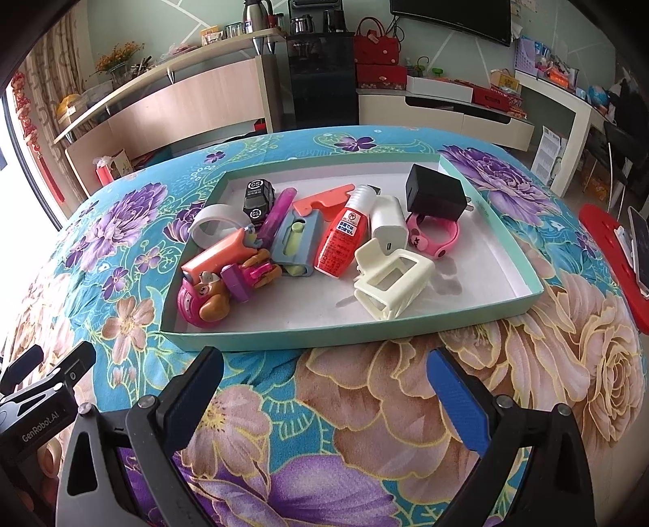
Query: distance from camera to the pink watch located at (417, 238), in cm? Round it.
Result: It's about 20 cm away.
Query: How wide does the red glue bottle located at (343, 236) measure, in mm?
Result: Something like 27 mm.
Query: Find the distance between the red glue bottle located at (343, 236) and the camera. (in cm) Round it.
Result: Somewhere near 18 cm.
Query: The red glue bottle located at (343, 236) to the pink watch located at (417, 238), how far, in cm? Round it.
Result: The distance is about 7 cm.
